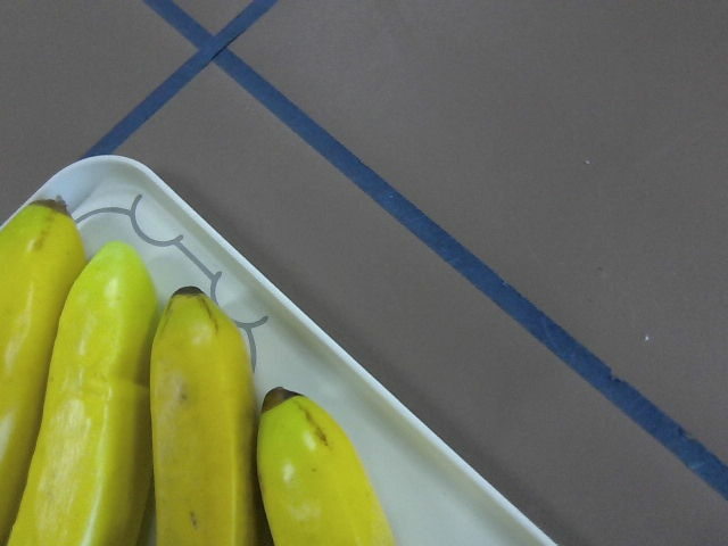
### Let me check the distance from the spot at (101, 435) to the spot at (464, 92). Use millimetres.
~203 millimetres

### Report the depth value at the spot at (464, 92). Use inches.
~9.5 inches

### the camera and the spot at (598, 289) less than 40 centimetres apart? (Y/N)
Y

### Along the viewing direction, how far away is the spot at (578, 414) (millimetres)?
~200 millimetres

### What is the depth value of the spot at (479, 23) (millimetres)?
~250 millimetres

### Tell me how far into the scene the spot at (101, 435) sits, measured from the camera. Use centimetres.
~18.2 centimetres

